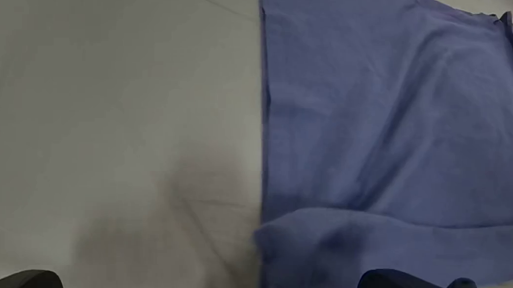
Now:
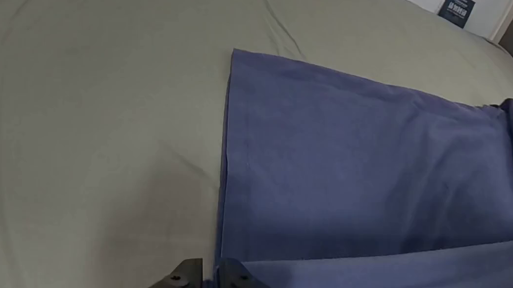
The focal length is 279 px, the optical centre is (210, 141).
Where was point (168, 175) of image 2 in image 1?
[227, 17]
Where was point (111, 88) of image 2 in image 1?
out of view
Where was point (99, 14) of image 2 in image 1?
out of view
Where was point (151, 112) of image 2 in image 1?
out of view
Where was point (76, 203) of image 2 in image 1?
[160, 33]
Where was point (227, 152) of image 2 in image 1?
[267, 7]
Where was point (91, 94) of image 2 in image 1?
out of view
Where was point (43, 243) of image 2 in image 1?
[135, 56]
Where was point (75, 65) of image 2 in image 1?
out of view
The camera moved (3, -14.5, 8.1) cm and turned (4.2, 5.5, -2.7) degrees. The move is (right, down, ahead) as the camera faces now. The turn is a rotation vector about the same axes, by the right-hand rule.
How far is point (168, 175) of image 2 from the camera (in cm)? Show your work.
Same point in image 1: (227, 17)
Lens distortion: too large to triangulate
Depth by eye ≈ 22.2 cm
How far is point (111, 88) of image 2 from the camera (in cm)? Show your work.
Same point in image 1: out of view, so can't triangulate
Depth by eye ≈ 27.5 cm
